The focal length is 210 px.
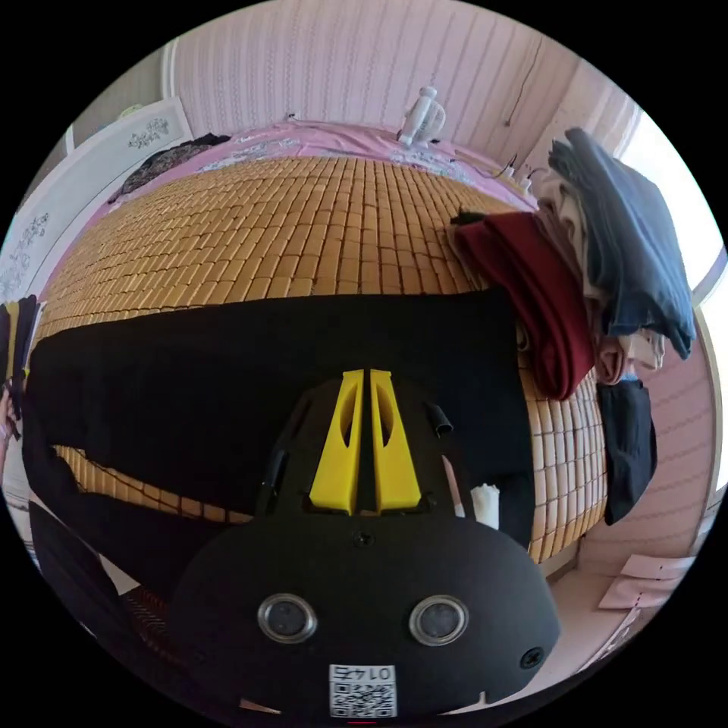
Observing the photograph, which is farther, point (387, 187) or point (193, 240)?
point (387, 187)

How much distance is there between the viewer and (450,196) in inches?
16.65

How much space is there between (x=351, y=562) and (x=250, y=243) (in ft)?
1.254

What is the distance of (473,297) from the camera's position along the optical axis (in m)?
0.249

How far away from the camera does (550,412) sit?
0.232m

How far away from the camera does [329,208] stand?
0.320 metres

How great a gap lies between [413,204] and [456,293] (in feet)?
0.931

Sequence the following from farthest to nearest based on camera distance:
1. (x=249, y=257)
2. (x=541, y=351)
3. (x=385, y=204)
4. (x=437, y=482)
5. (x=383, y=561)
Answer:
1. (x=385, y=204)
2. (x=249, y=257)
3. (x=541, y=351)
4. (x=437, y=482)
5. (x=383, y=561)

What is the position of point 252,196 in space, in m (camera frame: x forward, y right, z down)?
(0.329, -0.247, -0.383)

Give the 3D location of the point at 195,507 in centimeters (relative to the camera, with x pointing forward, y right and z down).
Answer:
(13.7, -16.1, 12.7)

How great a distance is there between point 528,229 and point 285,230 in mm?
365

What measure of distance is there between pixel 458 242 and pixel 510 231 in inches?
3.17

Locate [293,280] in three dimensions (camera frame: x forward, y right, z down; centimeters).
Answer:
(24.5, -9.3, -11.5)

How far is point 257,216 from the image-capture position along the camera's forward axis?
0.300 m

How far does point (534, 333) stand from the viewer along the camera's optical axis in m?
0.215

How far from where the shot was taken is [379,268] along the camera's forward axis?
0.892ft

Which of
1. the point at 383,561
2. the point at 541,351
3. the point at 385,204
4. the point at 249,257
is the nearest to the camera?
the point at 383,561

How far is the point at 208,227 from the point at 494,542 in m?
0.528

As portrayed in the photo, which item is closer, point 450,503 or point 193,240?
point 450,503

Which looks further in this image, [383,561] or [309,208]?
[309,208]

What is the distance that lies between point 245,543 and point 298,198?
49.9 cm

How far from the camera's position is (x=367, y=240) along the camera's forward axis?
0.968 ft

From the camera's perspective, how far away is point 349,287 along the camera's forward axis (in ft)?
0.825
